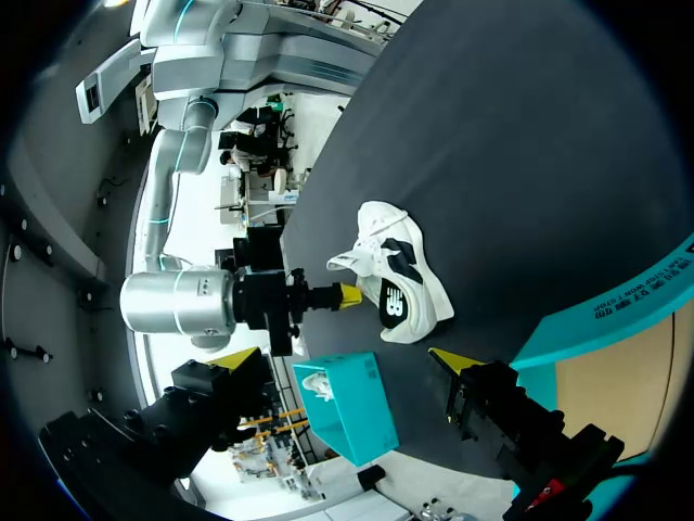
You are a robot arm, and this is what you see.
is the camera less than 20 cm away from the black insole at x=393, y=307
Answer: No
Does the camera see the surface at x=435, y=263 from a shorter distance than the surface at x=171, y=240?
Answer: Yes
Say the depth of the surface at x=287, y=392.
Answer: 291.2 cm
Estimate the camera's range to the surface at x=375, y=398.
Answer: 51.3 cm
